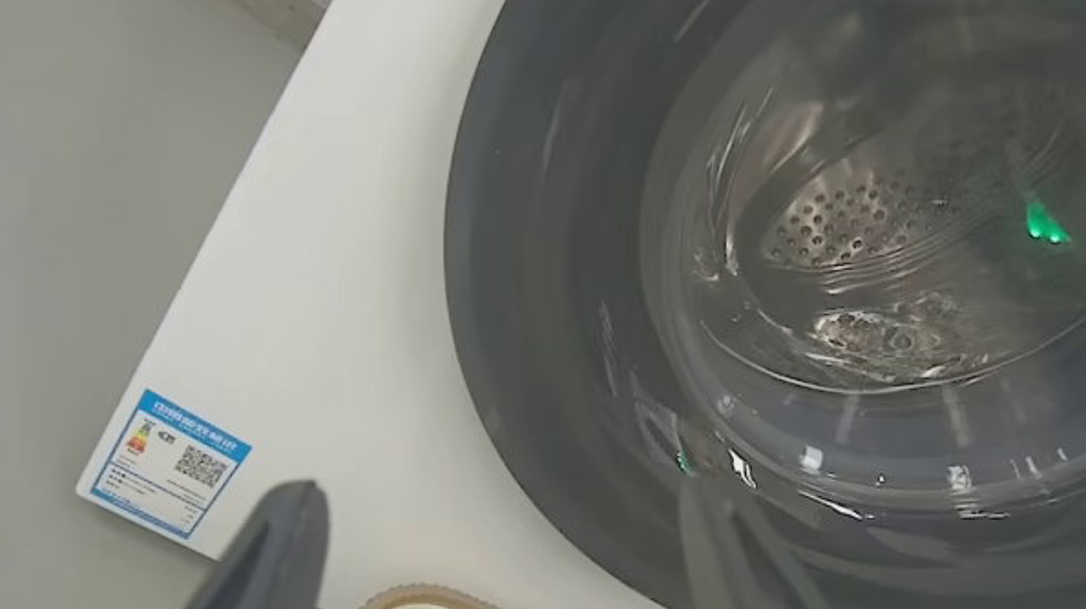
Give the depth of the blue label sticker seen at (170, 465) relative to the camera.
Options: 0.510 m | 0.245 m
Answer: 0.510 m
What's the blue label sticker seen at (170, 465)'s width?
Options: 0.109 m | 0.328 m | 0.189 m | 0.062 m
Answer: 0.062 m
